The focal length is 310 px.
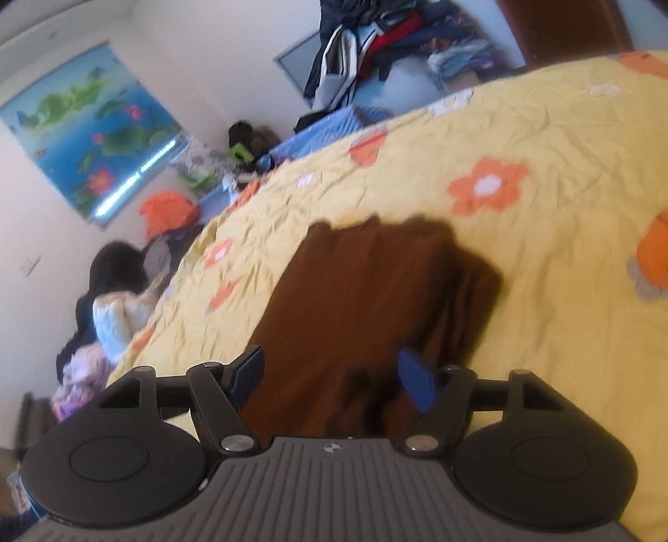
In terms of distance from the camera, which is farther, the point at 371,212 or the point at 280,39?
the point at 280,39

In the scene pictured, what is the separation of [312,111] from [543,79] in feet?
6.951

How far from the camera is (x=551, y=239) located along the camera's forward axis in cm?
22.1

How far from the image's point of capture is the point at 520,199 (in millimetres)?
274

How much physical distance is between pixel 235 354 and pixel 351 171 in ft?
1.267

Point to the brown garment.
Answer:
(369,308)

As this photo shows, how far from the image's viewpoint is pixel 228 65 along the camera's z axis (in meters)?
2.366

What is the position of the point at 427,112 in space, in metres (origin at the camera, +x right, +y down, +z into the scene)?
(0.194, -0.330, 0.573)

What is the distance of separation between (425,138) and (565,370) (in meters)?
0.446

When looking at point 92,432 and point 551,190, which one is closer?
point 92,432

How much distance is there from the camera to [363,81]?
1724mm

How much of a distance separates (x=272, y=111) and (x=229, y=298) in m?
2.732

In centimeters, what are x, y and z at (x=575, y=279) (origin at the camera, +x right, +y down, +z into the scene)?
(18.2, 0.5, 18.6)

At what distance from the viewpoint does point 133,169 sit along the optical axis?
2086 millimetres

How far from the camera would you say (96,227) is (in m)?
1.816

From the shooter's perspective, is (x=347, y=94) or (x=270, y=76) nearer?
(x=347, y=94)

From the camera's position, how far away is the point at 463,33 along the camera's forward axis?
4.663 ft

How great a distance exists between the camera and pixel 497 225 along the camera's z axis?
273mm
